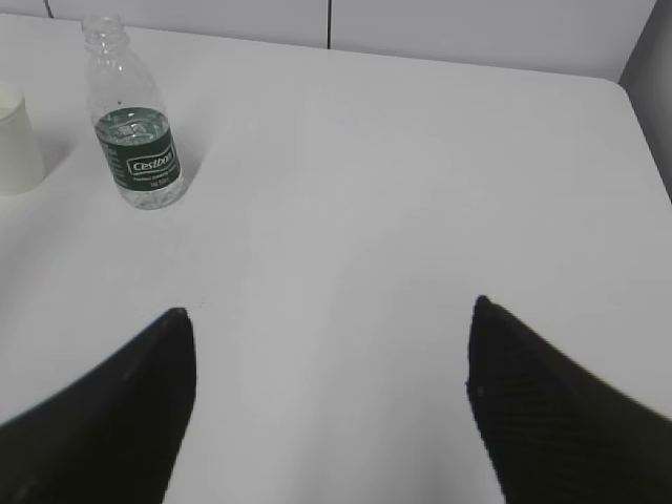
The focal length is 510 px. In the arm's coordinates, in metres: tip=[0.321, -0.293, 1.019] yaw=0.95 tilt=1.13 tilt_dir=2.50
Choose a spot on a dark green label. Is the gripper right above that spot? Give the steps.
Dark green label: at (147, 163)
Where the gripper would land: below the picture
Offset right in the picture ~ -0.148 m
Offset up in the picture ~ 0.283 m
Picture right, in the arm's axes = (cos(yaw), sin(yaw)) = (cos(0.95), sin(0.95)) = (0.582, 0.813)
Picture up, in the arm's axes = (-sin(yaw), cos(yaw)) = (-0.813, 0.582)
Move = offset right * picture right + offset up * picture up = -0.148 * (0.582, 0.813) + 0.283 * (-0.813, 0.582) = (-0.316, 0.044) m
Target = tip + move = (0.321, -0.293) + (-0.316, 0.044) = (0.005, -0.249) m
Distance to move = sqrt((-0.316)**2 + 0.044**2) = 0.319 m
Lined up (within 0.02 m)? 0.319 >= 0.02, so no
